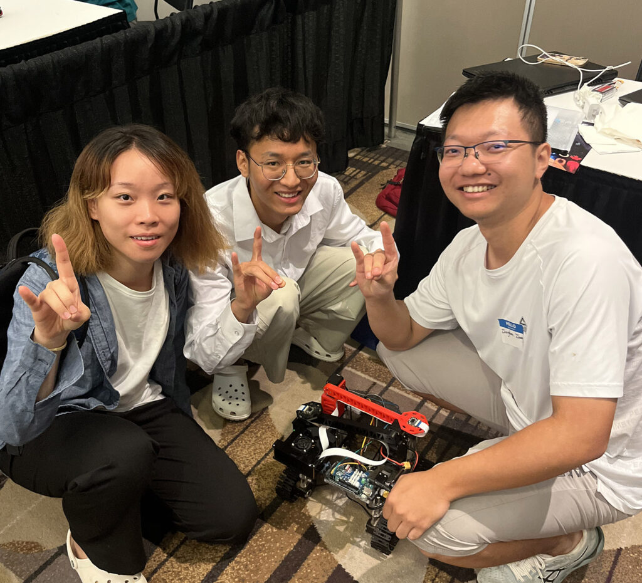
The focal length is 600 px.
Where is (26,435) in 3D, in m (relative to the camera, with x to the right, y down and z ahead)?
(-0.55, 0.27, 1.12)

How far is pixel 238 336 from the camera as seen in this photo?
1.40 m

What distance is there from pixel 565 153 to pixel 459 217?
32cm

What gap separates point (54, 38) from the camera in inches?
78.9

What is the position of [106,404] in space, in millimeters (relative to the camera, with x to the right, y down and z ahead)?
(-458, 242, 1286)

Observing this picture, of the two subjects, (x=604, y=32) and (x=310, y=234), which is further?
(x=604, y=32)

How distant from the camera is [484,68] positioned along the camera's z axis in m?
1.96

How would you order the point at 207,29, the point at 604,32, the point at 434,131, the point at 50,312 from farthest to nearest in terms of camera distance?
the point at 604,32 > the point at 207,29 > the point at 434,131 > the point at 50,312

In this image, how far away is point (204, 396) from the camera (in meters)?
1.80

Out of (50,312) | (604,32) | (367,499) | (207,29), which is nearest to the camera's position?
(50,312)

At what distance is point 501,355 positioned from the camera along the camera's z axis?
49.8 inches

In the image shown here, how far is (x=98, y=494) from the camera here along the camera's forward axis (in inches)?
45.4

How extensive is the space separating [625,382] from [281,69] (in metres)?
1.82

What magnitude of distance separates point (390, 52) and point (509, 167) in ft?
6.65

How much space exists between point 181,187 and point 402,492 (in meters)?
0.75

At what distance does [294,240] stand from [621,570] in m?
1.15

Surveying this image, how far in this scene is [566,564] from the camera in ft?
4.16

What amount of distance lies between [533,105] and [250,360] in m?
1.05

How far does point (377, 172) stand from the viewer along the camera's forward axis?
2947 mm

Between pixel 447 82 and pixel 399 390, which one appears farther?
pixel 447 82

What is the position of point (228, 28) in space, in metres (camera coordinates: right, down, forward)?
(-0.33, -0.94, 2.14)

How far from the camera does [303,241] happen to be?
177 cm

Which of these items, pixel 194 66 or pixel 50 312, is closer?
pixel 50 312
